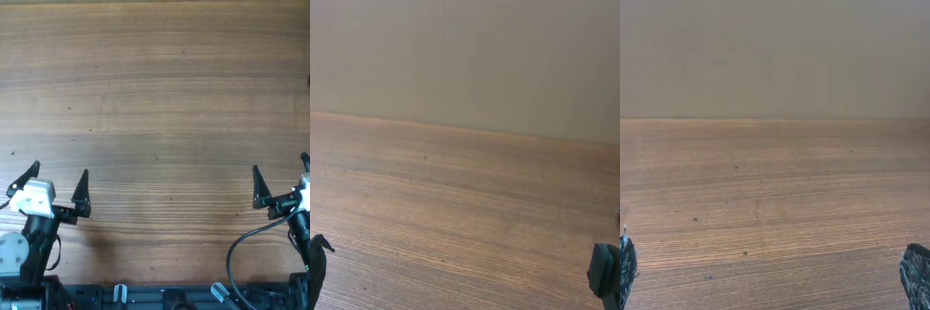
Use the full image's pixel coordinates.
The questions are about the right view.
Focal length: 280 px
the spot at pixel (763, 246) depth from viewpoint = 32.2 cm
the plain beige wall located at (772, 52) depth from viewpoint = 57.4 cm
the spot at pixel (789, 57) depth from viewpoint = 58.6 cm
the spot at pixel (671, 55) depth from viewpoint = 53.9 cm
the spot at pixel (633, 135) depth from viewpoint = 51.8 cm
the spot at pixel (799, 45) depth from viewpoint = 57.8 cm
